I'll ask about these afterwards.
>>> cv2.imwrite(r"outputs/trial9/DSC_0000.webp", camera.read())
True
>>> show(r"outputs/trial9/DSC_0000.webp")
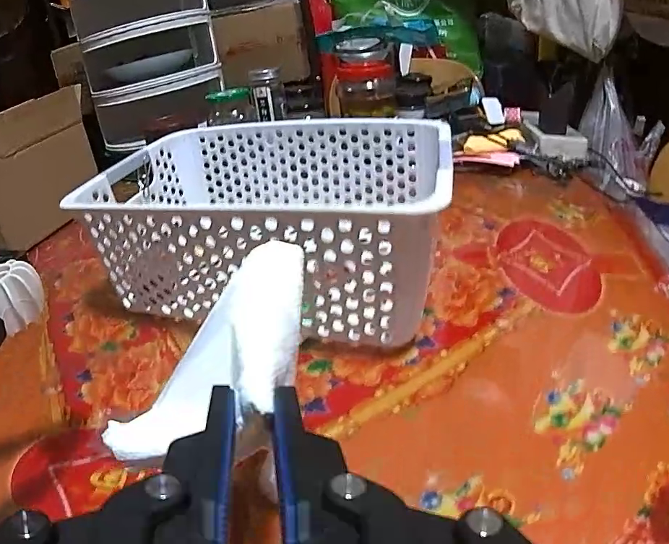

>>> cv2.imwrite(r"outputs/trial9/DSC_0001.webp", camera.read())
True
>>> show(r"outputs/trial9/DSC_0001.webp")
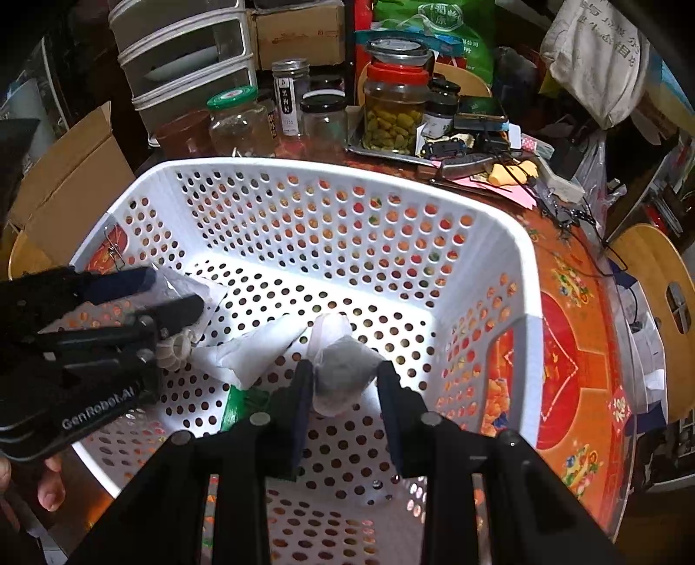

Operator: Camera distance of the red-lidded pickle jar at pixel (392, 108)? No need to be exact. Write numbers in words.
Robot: thirty centimetres
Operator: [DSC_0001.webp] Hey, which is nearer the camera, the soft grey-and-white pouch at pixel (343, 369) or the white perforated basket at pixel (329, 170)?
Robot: the soft grey-and-white pouch
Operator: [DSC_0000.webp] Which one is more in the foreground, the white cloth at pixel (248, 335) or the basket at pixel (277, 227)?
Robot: the white cloth
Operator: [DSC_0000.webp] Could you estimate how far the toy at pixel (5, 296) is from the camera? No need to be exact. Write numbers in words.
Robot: seventeen centimetres
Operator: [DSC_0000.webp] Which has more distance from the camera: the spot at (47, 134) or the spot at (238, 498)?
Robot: the spot at (47, 134)
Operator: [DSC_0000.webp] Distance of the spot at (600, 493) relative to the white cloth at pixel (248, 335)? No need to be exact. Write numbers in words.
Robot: twenty-four centimetres
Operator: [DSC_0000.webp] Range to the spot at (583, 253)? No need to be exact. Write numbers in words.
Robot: forty-three centimetres
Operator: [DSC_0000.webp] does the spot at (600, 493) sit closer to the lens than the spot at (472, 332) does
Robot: yes
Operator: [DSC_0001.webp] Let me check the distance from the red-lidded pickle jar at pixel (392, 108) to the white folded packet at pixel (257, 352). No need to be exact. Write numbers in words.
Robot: thirty-five centimetres
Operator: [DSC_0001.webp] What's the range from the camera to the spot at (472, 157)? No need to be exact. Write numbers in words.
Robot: thirty-one centimetres
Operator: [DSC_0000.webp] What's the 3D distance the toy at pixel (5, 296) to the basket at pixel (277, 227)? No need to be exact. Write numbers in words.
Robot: sixteen centimetres
